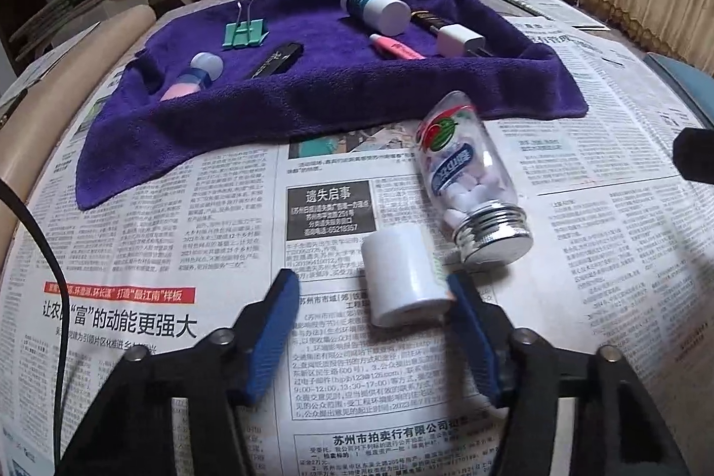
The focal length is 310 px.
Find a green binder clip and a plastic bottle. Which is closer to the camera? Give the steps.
Green binder clip: at (249, 33), depth: about 24.7 cm
Plastic bottle: at (468, 184), depth: about 11.9 cm
Comparison: 11.9 < 24.7
Answer: plastic bottle
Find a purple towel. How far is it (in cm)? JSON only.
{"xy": [339, 86], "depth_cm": 15.9}
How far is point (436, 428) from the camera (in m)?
0.089
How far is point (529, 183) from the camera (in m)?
0.157
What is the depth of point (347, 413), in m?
0.093
